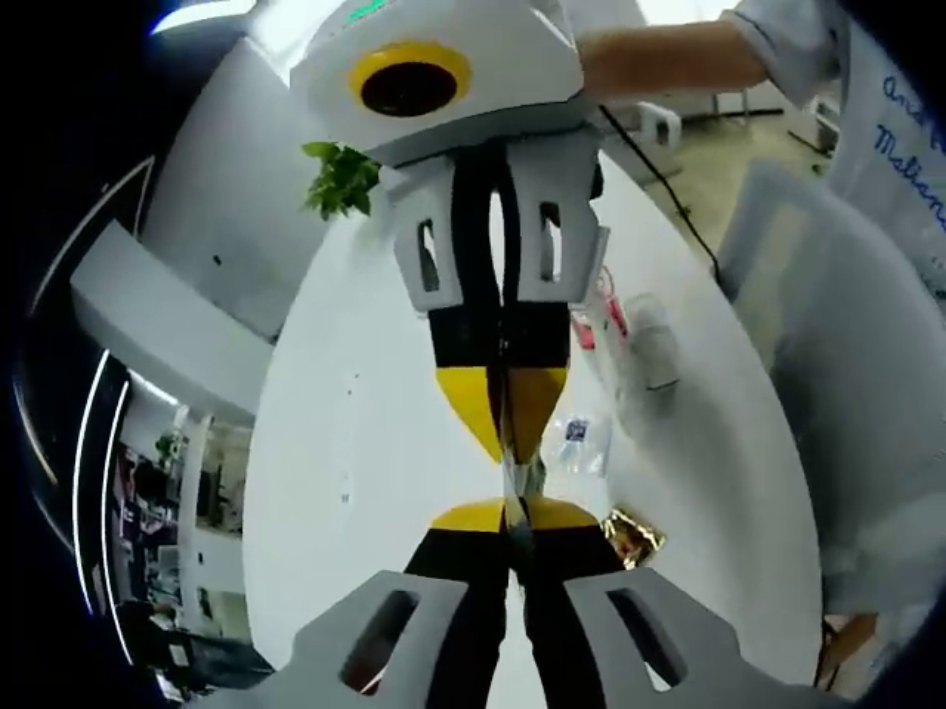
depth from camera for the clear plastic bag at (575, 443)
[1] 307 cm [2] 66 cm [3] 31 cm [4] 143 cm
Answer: [3] 31 cm
